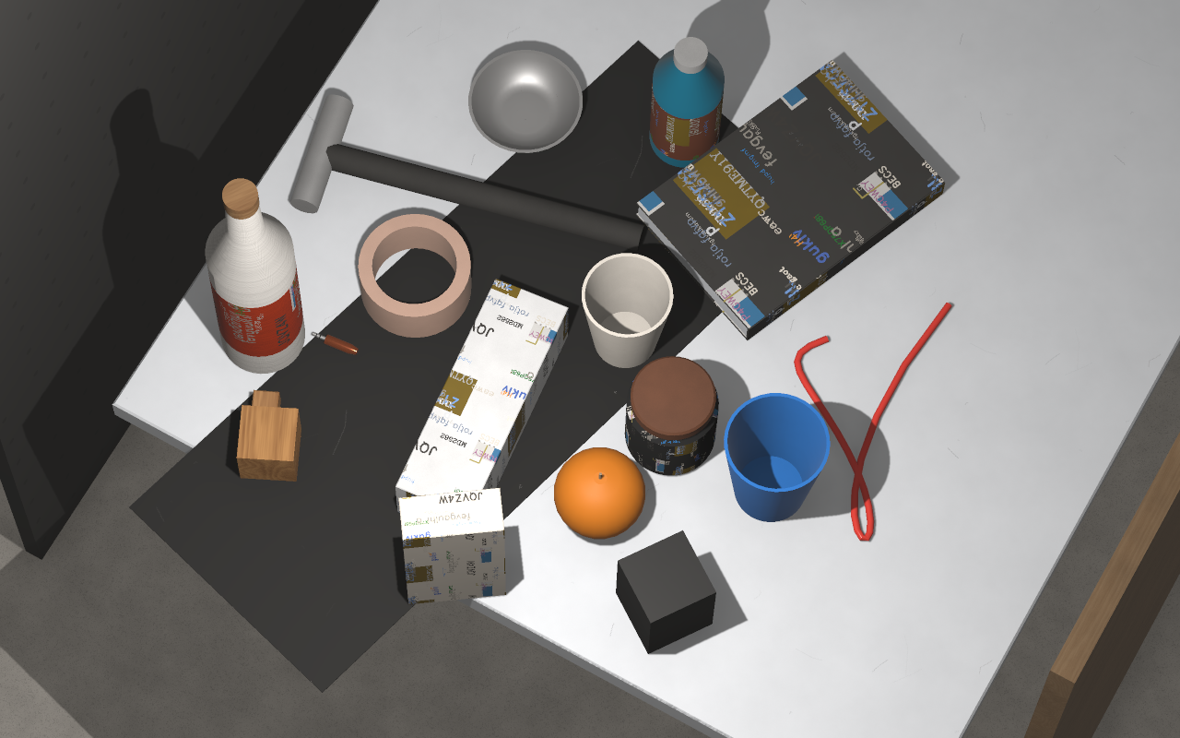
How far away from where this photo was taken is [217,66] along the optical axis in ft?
12.702

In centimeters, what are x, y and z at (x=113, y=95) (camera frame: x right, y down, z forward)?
(-43.6, -25.1, 363.1)

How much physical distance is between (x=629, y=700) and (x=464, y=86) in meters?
0.744

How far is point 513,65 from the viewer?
12.017 ft

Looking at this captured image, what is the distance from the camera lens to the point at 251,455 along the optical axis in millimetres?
3479

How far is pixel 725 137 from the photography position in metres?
3.629

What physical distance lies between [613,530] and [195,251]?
0.815m

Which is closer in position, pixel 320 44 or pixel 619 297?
pixel 619 297

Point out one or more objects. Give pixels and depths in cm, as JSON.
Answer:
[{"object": "jar", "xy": [671, 416], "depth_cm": 344.8}]

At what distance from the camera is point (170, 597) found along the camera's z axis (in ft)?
13.511

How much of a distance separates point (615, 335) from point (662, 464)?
0.125 metres

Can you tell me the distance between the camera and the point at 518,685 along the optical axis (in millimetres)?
4086

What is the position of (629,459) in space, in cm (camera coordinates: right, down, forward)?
(3.4, 8.0, 347.7)

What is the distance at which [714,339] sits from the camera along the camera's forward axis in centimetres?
358.2

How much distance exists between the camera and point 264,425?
3.490 meters

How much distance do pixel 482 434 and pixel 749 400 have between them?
0.237 m

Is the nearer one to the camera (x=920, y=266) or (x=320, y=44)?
(x=920, y=266)
